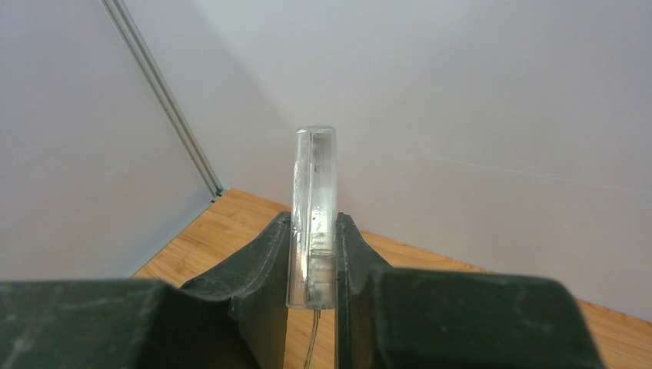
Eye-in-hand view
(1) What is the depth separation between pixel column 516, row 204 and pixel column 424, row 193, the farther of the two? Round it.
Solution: 0.09m
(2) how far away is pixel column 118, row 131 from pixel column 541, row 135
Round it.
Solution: 0.86m
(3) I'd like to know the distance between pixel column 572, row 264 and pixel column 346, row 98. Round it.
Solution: 0.44m
